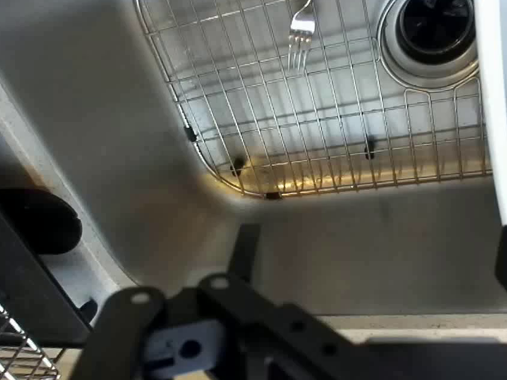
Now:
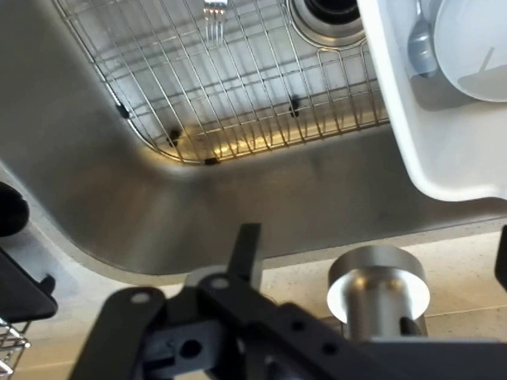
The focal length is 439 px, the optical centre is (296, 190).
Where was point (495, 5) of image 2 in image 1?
out of view
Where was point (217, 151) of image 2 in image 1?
[281, 185]
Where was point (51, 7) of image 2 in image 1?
[136, 23]
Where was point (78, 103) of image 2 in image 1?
[147, 121]
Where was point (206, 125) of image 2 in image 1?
[273, 158]
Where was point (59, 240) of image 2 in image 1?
[108, 264]
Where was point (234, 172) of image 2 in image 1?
[296, 210]
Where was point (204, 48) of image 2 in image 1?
[283, 77]
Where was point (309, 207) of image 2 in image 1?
[377, 261]
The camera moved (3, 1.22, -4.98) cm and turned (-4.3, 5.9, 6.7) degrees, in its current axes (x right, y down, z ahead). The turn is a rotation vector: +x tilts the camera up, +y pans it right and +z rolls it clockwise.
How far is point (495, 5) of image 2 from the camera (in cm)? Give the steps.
Match in image 1: out of view, so can't triangulate
Estimated depth ≈ 45.5 cm
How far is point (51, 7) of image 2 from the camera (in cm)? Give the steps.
Match in image 1: (136, 23)
Lens distortion: small
With the camera's turn undone = (136, 23) rotated by (4.3, -5.9, -6.7) degrees = (54, -1)
Shift in y = -1 - 7 = -8 px, too small to triangulate
Estimated depth ≈ 53.6 cm
